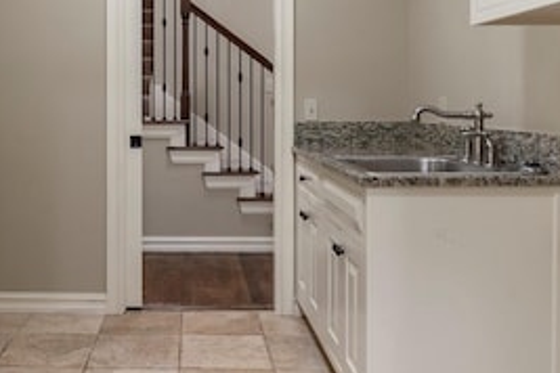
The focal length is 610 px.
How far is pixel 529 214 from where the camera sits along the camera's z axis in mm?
2105

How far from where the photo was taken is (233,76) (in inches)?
223

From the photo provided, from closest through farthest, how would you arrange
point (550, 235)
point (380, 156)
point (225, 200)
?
1. point (550, 235)
2. point (380, 156)
3. point (225, 200)

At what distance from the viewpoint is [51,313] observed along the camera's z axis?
3.28m

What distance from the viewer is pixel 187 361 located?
2792 mm

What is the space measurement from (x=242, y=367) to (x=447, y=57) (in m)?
1.67

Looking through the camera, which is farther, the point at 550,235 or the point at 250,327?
the point at 250,327

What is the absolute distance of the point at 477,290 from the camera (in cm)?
211

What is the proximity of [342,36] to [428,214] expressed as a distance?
1.56m

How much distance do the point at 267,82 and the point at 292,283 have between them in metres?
2.61

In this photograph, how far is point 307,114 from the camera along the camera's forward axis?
3349 mm

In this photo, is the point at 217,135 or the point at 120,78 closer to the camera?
the point at 120,78

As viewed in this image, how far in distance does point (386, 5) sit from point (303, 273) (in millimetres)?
1493

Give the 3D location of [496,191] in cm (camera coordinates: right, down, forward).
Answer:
(66, 0, 208)

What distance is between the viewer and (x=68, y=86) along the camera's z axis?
318cm

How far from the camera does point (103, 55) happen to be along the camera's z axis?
10.4ft

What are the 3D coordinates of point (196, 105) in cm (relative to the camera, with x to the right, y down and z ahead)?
(-80, -76, 561)

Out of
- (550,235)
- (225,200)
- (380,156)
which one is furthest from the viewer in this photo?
(225,200)

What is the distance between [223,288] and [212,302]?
308mm

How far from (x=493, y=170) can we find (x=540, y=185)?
0.26 metres

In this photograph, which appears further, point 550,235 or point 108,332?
point 108,332

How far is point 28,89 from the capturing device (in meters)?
3.15

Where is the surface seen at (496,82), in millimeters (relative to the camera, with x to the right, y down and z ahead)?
(820, -419, 2520)
